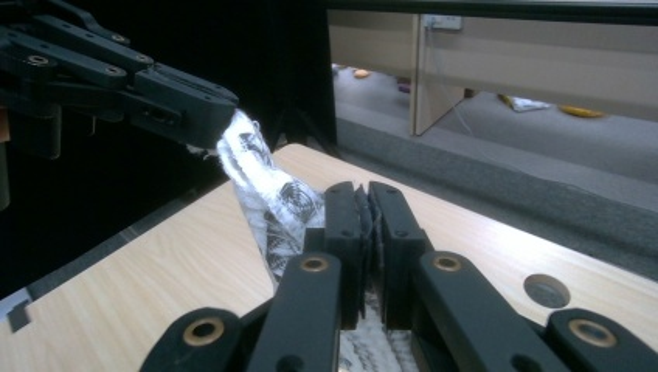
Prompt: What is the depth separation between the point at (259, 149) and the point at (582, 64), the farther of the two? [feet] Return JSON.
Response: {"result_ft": 3.6}

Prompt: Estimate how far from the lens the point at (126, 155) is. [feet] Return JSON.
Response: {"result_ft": 4.0}

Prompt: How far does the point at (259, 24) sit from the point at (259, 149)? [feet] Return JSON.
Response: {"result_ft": 4.5}

